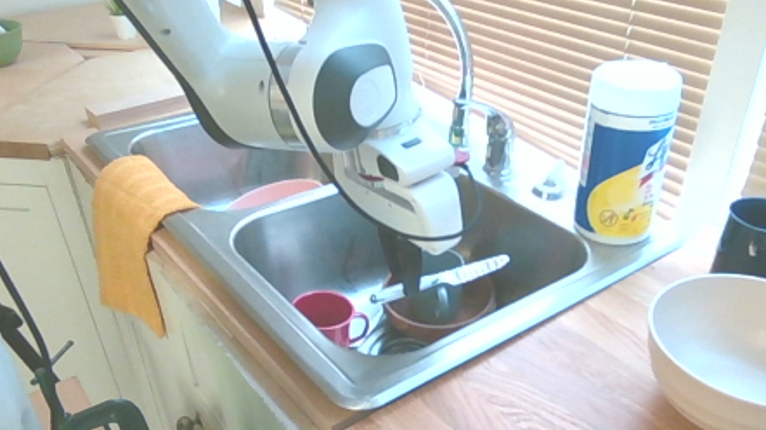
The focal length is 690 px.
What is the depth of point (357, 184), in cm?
77.0
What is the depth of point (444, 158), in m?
0.659
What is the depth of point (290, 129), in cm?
58.1
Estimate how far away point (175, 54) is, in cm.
56.2
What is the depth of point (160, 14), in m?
0.527
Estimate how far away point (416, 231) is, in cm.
69.9
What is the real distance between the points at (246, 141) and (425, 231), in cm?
18.8
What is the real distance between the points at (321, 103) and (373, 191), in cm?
19.5
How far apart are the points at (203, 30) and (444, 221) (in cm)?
27.3
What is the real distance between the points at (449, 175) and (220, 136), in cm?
21.9
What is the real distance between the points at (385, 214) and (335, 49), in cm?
21.5
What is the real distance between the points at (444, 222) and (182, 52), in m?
0.277
